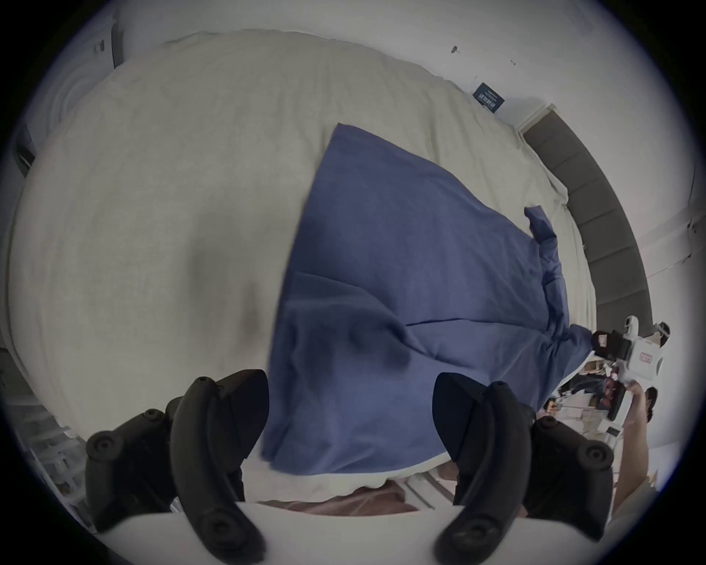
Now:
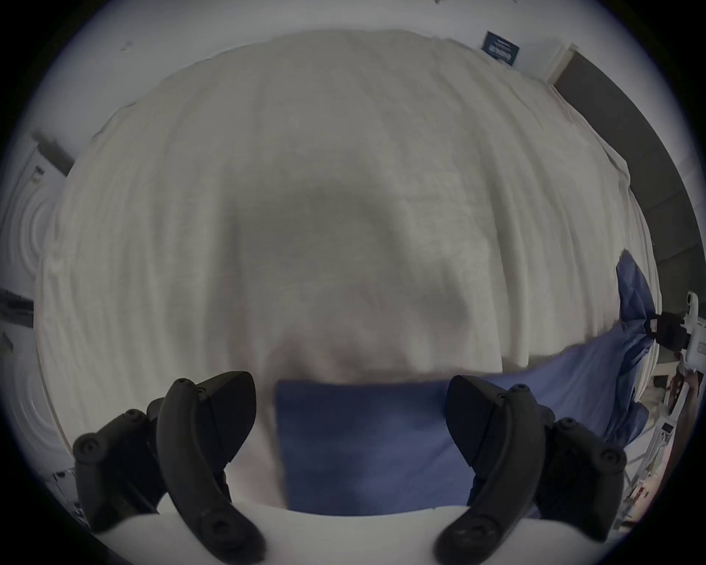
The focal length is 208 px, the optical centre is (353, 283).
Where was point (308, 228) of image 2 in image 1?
[365, 106]
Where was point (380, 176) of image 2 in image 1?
[391, 107]
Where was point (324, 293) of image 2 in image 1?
[369, 117]
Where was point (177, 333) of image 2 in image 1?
[301, 105]
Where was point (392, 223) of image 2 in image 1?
[393, 116]
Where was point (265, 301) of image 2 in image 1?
[348, 111]
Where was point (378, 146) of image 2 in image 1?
[392, 102]
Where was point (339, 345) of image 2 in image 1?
[373, 128]
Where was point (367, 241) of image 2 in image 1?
[385, 116]
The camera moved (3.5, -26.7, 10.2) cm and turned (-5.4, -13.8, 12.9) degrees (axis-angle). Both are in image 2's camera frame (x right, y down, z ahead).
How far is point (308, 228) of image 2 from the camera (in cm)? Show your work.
Match in image 1: (365, 106)
Lens distortion: too large to triangulate
Depth ~ 11.3 cm
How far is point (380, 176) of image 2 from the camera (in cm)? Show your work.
Match in image 1: (391, 107)
Lens distortion: too large to triangulate
Depth ~ 12.3 cm
